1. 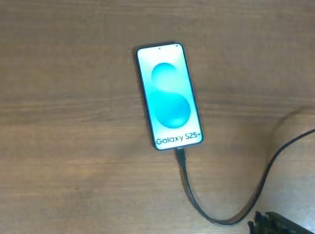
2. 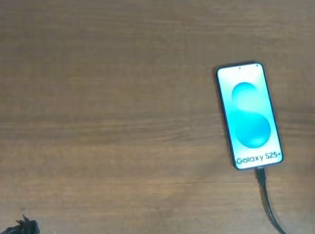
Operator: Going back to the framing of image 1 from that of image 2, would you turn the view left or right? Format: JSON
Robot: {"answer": "right"}
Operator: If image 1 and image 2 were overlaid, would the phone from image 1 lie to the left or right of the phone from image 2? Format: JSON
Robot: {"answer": "left"}
